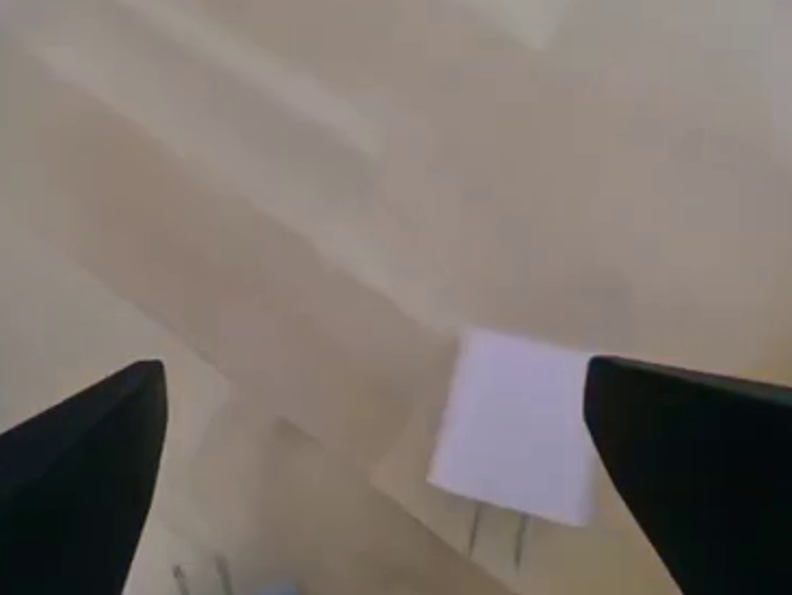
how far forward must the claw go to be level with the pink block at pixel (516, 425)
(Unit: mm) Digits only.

59

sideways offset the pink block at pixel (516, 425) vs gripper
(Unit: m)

right by 0.040

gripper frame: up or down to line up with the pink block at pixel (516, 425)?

down

